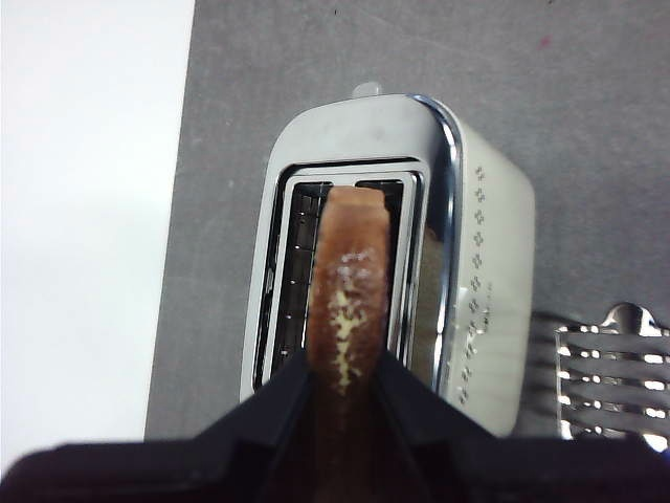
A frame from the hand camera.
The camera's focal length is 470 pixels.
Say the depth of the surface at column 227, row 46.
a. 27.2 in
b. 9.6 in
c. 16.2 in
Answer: a.
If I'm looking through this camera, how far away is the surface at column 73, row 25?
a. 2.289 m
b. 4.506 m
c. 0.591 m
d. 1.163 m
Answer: c.
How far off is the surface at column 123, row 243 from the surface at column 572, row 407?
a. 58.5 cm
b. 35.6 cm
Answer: a.
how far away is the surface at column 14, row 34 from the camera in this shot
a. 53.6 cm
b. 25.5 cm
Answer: a.
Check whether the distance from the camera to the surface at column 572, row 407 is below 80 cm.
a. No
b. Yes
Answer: b.
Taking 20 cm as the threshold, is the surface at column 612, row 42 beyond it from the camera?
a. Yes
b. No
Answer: a.
